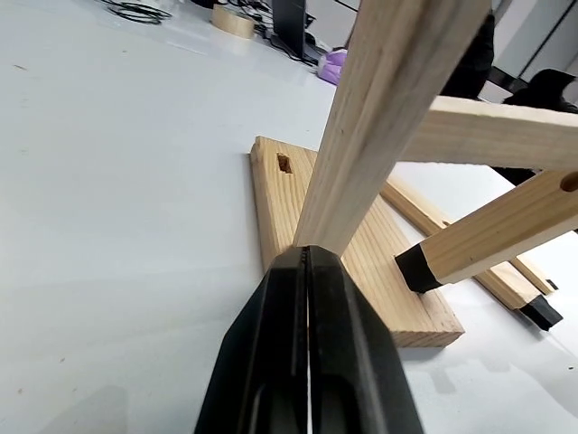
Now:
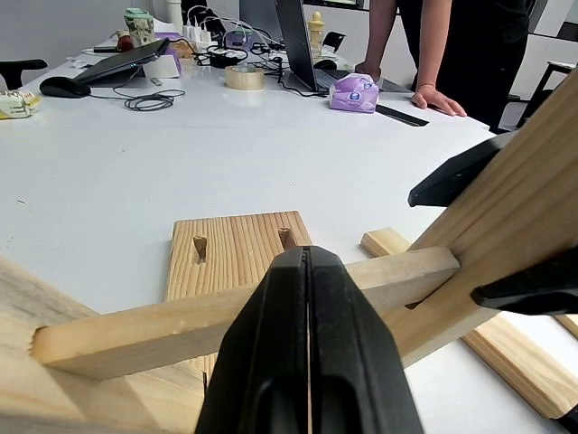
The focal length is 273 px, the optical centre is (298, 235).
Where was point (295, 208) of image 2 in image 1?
[312, 148]
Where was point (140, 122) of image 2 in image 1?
[132, 31]
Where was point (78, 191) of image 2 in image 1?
[86, 76]
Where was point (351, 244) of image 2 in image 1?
hidden
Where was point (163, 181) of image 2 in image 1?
[180, 93]
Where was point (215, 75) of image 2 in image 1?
[196, 10]
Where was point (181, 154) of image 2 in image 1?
[189, 73]
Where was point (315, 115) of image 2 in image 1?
[305, 79]
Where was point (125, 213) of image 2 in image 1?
[150, 111]
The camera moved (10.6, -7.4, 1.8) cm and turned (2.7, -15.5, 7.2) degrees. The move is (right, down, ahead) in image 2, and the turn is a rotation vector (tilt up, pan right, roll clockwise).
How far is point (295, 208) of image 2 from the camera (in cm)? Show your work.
In image 1: (312, 148)
Lens distortion: small
With the camera's turn undone = (312, 148) rotated by (-2.7, 15.5, -7.2) degrees = (377, 152)
Parallax in x = 377 − 295 = 82 px
Pixels from centre = 377 − 298 = 79 px
Depth = (focal length × move right − pixels from centre × move ahead) / parallax = (273 × 10.6 − 79 × 1.8) / 82 = (2893.8 − 142.2) / 82 = 2751.6 / 82 = 33.6 cm
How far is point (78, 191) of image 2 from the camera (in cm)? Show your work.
In image 1: (86, 76)
Lens distortion: small
With the camera's turn undone = (86, 76) rotated by (-2.7, 15.5, -7.2) degrees = (175, 134)
Parallax in x = 175 − 78 = 97 px
Pixels from centre = 175 − 298 = -123 px
Depth = (focal length × move right − pixels from centre × move ahead) / parallax = (273 × 10.6 − (-123) × 1.8) / 97 = (2893.8 − (-221.4)) / 97 = 3115.2 / 97 = 32.1 cm
